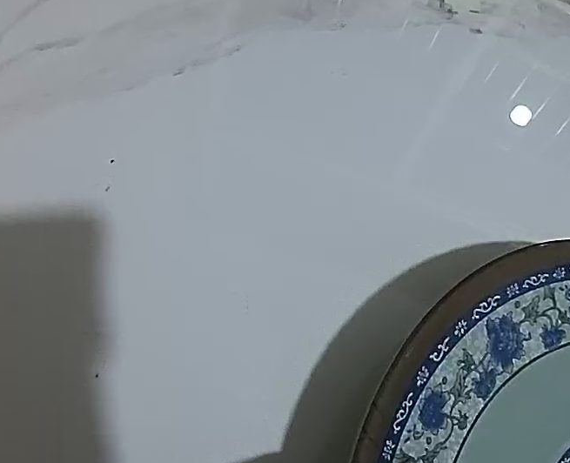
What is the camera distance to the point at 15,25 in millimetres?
205

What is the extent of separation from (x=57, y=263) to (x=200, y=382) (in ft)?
0.185

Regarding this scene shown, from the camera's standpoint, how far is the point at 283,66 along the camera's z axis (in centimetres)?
20.6

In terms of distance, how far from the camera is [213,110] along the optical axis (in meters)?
0.187

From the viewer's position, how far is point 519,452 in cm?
12.9

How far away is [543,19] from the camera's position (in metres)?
0.276

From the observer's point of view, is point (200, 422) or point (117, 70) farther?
point (117, 70)

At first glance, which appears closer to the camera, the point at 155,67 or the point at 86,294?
the point at 86,294

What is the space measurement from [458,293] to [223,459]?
0.246ft

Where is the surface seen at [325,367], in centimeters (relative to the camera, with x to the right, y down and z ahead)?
(1.1, 3.7, 14.2)

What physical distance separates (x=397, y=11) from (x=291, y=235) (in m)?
0.143

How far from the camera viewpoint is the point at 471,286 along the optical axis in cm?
13.8

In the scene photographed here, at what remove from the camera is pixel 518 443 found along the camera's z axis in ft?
0.427

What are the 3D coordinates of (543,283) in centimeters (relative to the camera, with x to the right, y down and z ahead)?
(7.7, 1.3, 14.7)

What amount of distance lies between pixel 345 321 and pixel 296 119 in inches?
3.09

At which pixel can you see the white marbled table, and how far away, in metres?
[121, 108], 0.183 metres

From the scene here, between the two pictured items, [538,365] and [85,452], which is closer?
[85,452]

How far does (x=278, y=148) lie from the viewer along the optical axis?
182mm
